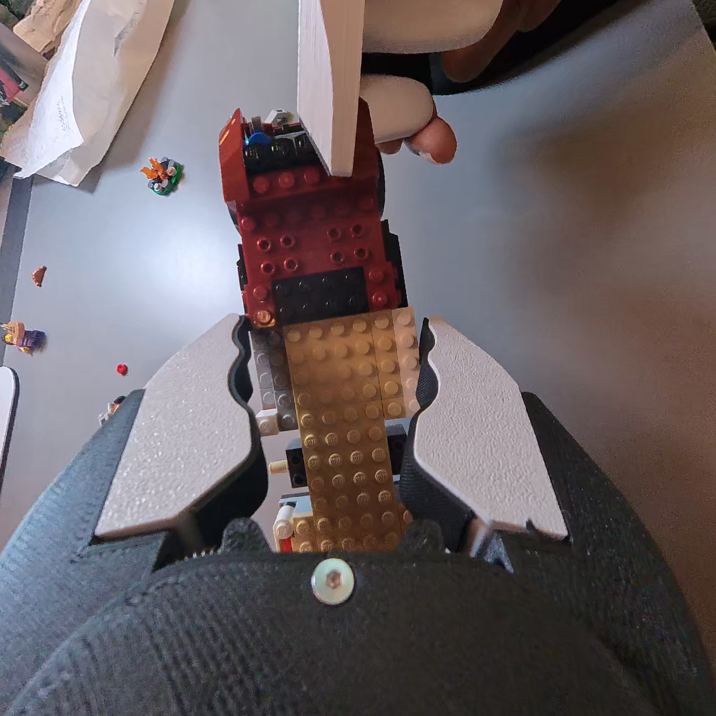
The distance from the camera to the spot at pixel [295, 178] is 4.3 in.
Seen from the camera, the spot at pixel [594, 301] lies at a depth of 6.4 in.
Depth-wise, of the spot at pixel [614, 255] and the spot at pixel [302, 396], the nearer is the spot at pixel [302, 396].
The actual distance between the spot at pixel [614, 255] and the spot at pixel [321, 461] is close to 6.2 in.
